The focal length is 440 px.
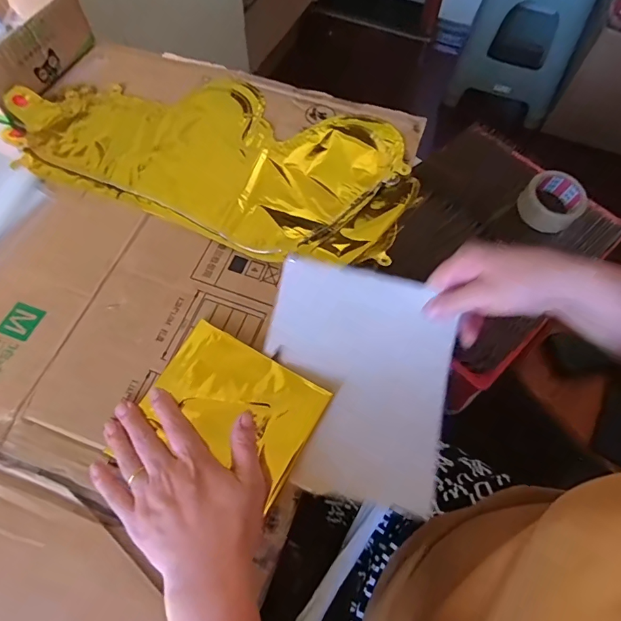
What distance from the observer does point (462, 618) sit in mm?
306

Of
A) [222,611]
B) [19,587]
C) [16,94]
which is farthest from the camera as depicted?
[16,94]

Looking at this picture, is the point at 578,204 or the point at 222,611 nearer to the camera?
the point at 222,611

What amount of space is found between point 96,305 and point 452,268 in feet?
1.078

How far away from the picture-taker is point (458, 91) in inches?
69.18

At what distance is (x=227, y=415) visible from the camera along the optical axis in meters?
0.371

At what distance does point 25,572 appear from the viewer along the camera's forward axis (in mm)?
315

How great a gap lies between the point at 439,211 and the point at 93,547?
72.1 centimetres

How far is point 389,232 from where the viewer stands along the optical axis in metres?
0.476

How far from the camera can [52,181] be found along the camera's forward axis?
0.488 meters

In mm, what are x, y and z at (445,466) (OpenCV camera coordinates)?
(166, 192, 542)

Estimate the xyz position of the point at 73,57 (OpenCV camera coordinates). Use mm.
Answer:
(-311, -331, 579)

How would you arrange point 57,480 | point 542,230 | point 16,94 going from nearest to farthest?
point 57,480 < point 16,94 < point 542,230

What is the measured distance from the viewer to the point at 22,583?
312 millimetres

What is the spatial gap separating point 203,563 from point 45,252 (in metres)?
0.341

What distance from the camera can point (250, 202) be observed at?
1.566 feet

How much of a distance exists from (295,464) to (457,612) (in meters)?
0.155

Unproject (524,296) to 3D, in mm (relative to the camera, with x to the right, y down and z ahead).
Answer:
(176, -12, 365)

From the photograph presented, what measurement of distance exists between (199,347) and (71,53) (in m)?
0.460

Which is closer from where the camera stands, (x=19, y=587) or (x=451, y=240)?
(x=19, y=587)

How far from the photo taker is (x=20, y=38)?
0.518 meters

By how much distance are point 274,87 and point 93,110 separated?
0.225m

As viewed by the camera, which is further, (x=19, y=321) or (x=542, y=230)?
(x=542, y=230)
